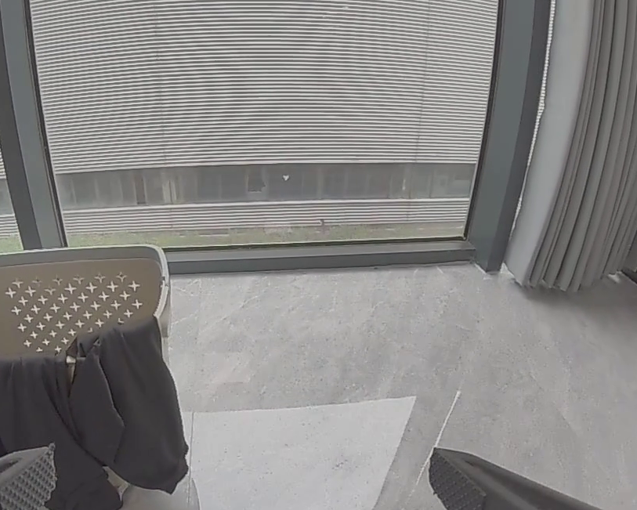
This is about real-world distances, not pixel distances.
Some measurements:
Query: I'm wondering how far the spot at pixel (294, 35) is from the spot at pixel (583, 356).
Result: ~117.0 cm
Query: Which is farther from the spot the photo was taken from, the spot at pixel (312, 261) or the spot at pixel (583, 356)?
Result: It would be the spot at pixel (312, 261).
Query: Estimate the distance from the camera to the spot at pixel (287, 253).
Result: Somewhere near 131.0 cm.
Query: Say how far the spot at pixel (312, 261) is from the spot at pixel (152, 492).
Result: They're about 86.2 cm apart.
